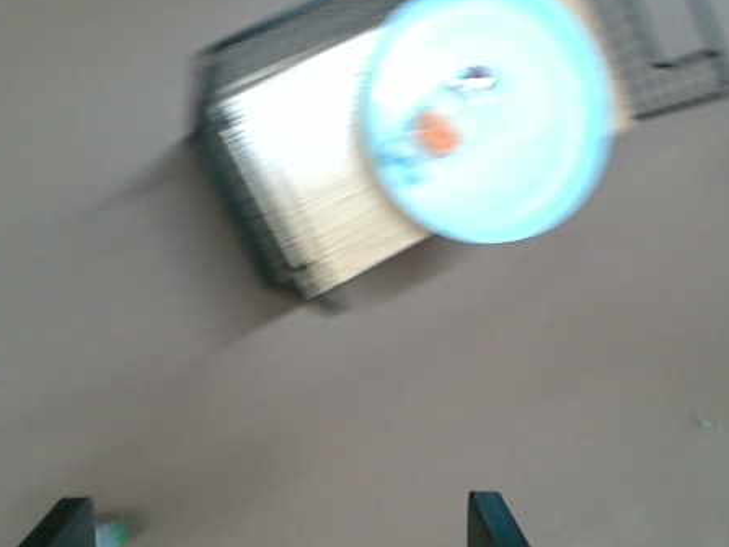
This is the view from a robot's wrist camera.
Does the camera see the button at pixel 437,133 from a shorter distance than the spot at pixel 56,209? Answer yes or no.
yes

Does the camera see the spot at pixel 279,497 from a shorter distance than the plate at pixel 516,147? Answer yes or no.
no

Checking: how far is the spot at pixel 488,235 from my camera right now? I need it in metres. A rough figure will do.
0.44

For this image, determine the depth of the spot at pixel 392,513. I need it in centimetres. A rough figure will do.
63

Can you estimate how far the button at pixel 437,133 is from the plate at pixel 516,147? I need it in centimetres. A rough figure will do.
6

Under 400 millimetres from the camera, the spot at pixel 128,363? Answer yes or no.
no

